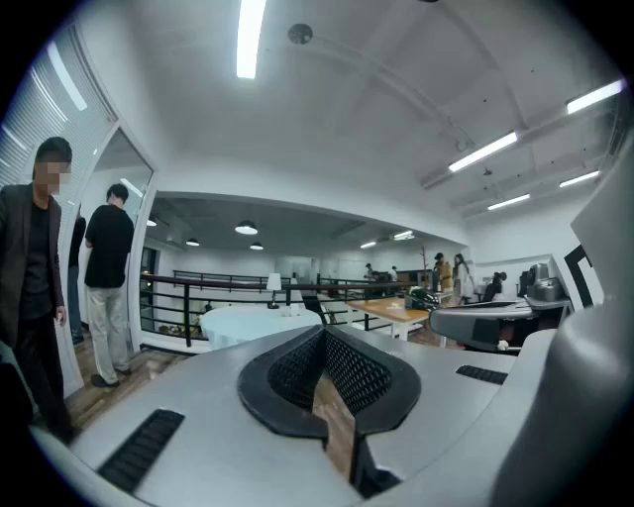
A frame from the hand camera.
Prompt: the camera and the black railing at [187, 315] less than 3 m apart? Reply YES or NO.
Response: YES

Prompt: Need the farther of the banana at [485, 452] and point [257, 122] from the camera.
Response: I can't tell, because I don't see any banana.

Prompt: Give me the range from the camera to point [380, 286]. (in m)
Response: approx. 2.48 m

